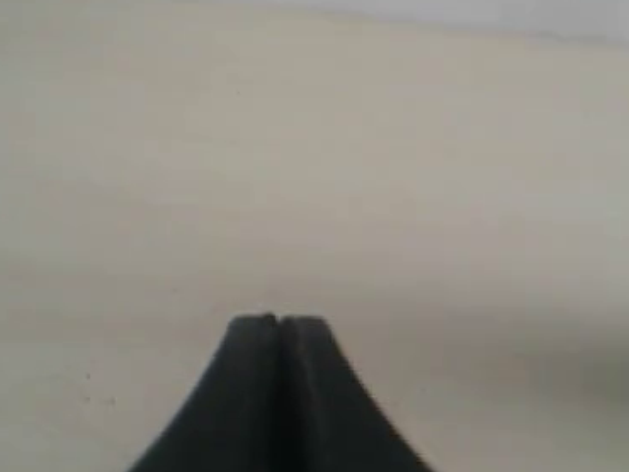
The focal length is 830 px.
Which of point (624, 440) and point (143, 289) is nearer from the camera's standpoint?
point (624, 440)

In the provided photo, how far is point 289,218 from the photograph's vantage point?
457mm

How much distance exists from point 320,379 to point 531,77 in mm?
588

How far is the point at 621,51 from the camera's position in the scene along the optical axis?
0.685 m

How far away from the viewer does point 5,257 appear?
399 millimetres

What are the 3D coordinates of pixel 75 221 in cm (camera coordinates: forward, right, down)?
(42.7, -12.3, -0.7)

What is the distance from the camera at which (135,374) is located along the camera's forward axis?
13.97 inches

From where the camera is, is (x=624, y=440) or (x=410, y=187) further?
(x=410, y=187)

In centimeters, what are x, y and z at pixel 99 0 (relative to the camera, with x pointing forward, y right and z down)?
(64.4, -17.1, -18.6)

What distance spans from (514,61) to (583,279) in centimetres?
26.5

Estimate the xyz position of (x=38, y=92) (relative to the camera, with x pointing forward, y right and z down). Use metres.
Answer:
(0.522, -0.176, -0.091)

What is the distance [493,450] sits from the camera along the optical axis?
1.159 ft

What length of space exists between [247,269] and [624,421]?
0.182 meters

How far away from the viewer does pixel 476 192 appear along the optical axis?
505 mm

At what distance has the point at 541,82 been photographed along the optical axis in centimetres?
64.3

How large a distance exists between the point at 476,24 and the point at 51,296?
431 millimetres

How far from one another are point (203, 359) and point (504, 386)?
13.3cm

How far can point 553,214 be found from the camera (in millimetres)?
499

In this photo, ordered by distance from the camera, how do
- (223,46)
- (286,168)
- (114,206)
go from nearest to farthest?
(114,206) → (286,168) → (223,46)

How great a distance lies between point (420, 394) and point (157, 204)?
0.174 meters

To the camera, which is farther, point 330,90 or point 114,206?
point 330,90

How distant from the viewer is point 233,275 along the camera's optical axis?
0.413 m

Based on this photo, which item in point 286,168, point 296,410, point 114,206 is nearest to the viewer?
point 296,410
